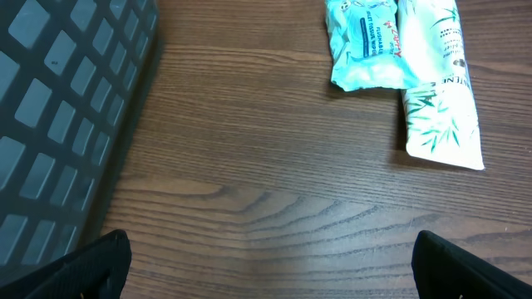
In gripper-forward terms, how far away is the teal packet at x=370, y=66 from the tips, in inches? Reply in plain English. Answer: Measured along the approach axis, the fingertips are short of the teal packet at x=370, y=66 by 7.2 in.
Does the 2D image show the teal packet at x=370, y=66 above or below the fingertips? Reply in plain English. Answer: In the 2D image, the teal packet at x=370, y=66 is above the fingertips.
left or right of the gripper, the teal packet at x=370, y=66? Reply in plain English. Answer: In this image, the teal packet at x=370, y=66 sits on the gripper's right.
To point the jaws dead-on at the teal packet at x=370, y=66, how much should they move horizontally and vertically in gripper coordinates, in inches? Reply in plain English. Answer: To center the teal packet at x=370, y=66 on the tool axis, the gripper moves 3.7 in right and 1.3 in up.
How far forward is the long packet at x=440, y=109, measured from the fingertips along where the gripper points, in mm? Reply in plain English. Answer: In the pointing direction, the distance still to close between the jaws and the long packet at x=440, y=109 is 146 mm.
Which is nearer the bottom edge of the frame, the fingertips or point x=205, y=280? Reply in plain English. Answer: Point x=205, y=280 is closer to the bottom edge than the fingertips.
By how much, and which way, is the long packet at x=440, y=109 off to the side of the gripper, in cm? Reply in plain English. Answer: The side-to-side move that centers the gripper on the long packet at x=440, y=109 is 14.6 cm right.
